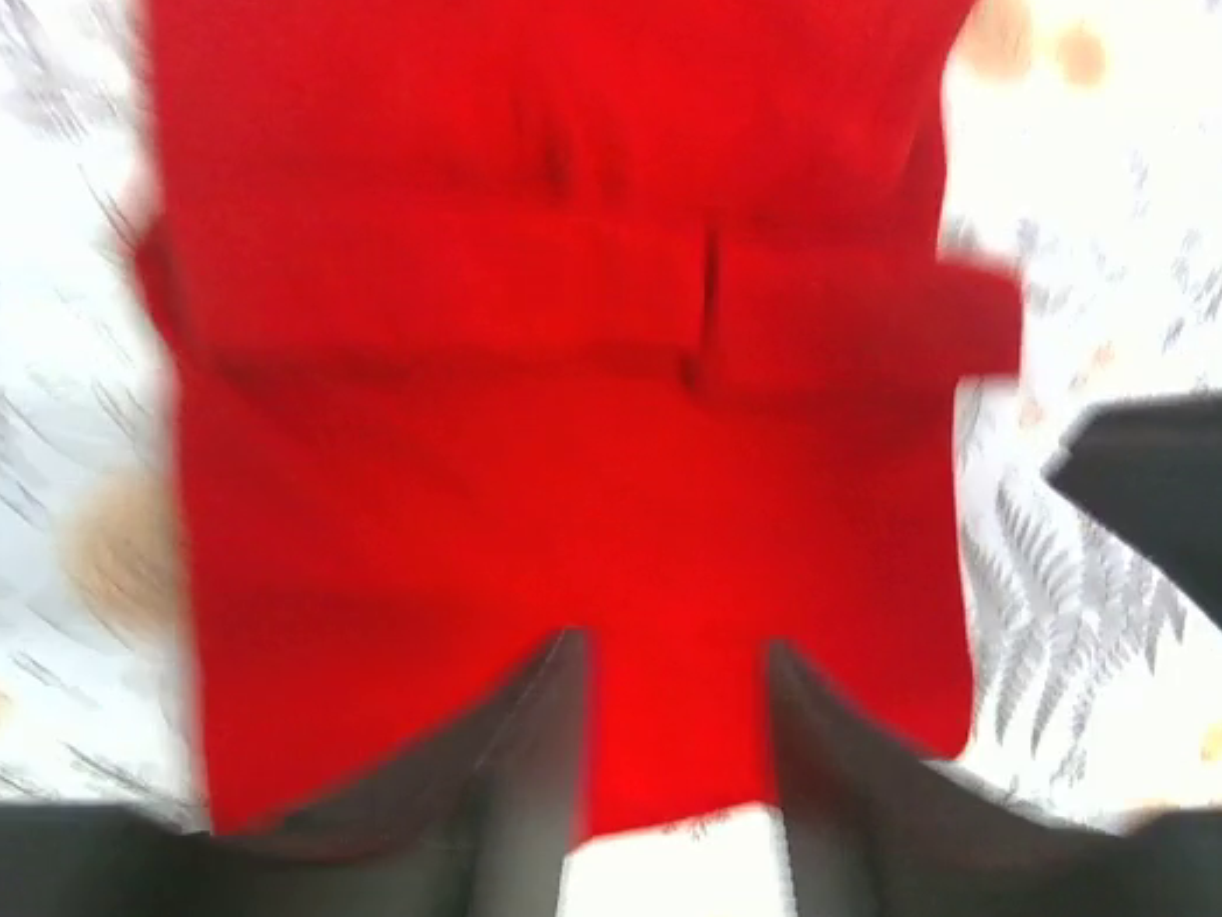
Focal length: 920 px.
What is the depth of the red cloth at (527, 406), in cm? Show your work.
Physical span ≈ 20.9 cm
Edge pixels: (178, 406), (952, 406)
Apparent span = 952 - 178 = 774 px
Depth = focal length × physical span / apparent span = 920 × 20.9 / 774 = 24.8 cm
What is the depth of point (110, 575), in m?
0.20
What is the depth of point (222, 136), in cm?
20.0
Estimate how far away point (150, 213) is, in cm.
20.0
